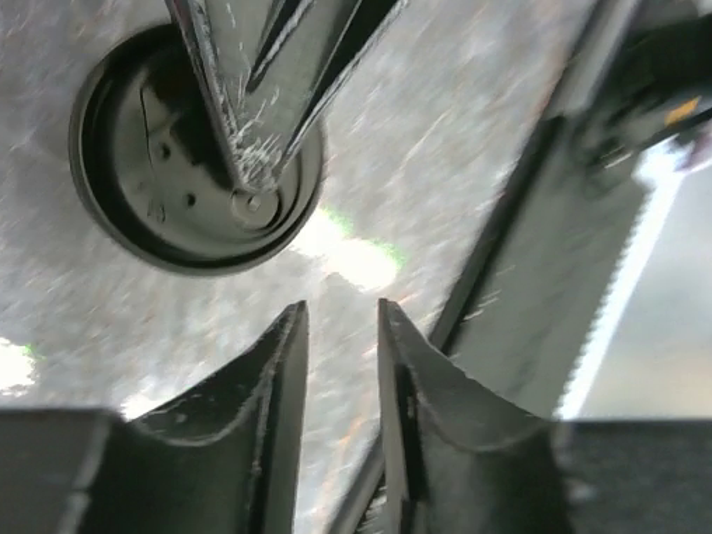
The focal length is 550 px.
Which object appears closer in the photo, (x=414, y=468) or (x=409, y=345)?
(x=414, y=468)

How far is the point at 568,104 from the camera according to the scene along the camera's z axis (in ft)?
1.320

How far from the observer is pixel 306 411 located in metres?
0.321

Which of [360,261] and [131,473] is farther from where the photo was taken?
[360,261]

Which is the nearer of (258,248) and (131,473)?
(131,473)

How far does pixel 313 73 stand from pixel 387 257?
187mm

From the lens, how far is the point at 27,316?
24.9cm

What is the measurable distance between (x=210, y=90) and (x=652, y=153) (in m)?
0.409

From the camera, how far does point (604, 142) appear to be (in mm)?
409

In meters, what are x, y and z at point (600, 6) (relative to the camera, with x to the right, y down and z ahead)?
(0.186, -0.199, 0.410)

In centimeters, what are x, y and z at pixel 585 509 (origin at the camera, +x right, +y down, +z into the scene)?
(1.3, 1.4, 3.2)

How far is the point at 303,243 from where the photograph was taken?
0.311 meters

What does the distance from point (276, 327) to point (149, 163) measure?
0.076 metres

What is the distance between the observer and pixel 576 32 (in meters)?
0.401

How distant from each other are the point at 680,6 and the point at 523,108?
19.1cm

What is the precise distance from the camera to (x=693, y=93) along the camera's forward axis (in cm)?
37.8

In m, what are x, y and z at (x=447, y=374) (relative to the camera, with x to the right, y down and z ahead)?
(0.016, 0.018, 0.094)

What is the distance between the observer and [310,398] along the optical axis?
321 millimetres

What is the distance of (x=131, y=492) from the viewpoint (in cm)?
4.2

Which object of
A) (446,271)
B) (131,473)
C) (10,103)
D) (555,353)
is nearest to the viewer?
(131,473)

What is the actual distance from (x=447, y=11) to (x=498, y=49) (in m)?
0.046

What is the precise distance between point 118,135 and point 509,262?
28.9 cm

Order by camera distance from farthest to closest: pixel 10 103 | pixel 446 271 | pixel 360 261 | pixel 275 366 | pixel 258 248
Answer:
pixel 446 271, pixel 360 261, pixel 10 103, pixel 258 248, pixel 275 366
